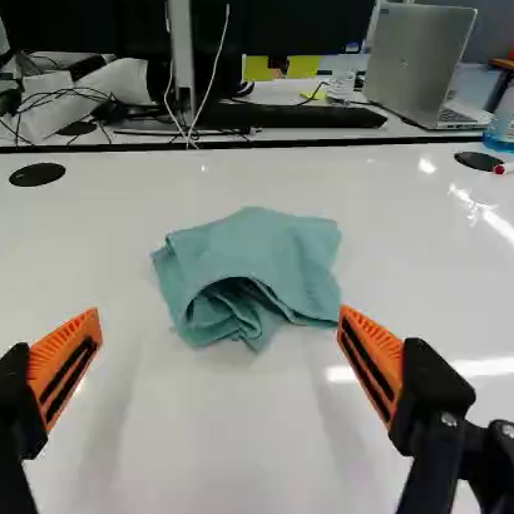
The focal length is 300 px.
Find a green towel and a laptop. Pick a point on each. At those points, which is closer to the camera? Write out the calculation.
Green towel: pixel (241, 273), depth ~ 24.9 cm
Laptop: pixel (420, 41), depth ~ 65.4 cm
Compare the depths: 24.9 < 65.4
Closer to the camera: green towel
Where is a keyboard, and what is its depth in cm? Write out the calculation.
Location: (220, 114)
Opposite edges: (201, 115), (381, 115)
Size in pixels = 381 - 201 = 180 px
Real size ~ 42.1 cm
Distance = focal length * real size / size in pixels = 300 * 42.1 / 180 = 70.2 cm
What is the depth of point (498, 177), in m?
0.521
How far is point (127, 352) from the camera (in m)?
0.262
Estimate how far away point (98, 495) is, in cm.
18.6
